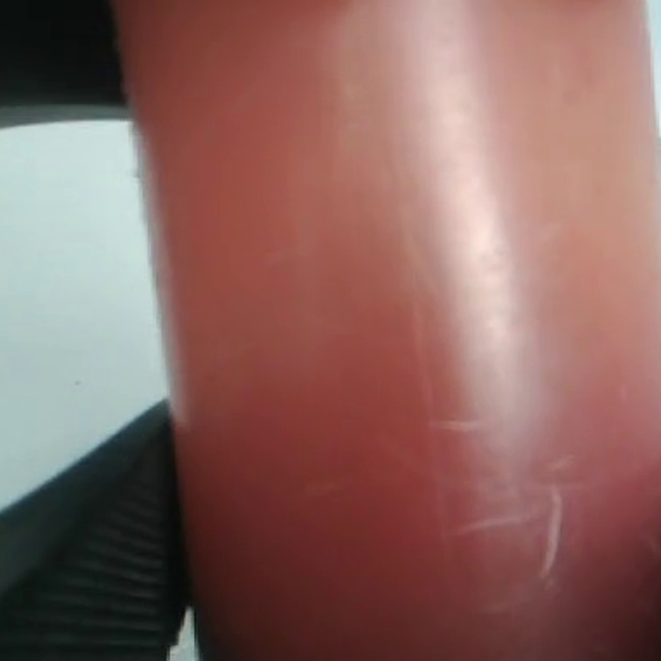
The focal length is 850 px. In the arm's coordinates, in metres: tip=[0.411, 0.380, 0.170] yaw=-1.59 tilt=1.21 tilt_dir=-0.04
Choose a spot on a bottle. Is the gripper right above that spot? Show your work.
Bottle: pixel (417, 333)
Where the gripper would land: (433, 503)
Offset right in the image ≈ -0.007 m
Offset up in the image ≈ -0.009 m, after correcting for the viewing angle (in raw pixels, the point is above the landing spot)
Image right, in the arm's axes = (cos(yaw), sin(yaw)) = (cos(-1.59), sin(-1.59)) = (-0.019, -1.000)
Image up, in the arm's axes = (-sin(yaw), cos(yaw)) = (1.000, -0.019)
Move = offset right × image right + offset up × image up = -0.007 × (-0.019, -1.000) + (-0.009) × (1.000, -0.019) = (-0.009, 0.007) m
Goal = tip + move = (0.411, 0.380) + (-0.009, 0.007) = (0.402, 0.387) m
Distance to move = √((-0.009)² + 0.007²) = 0.011 m
Lined up (within 0.02 m)? 0.011 < 0.02, so yes
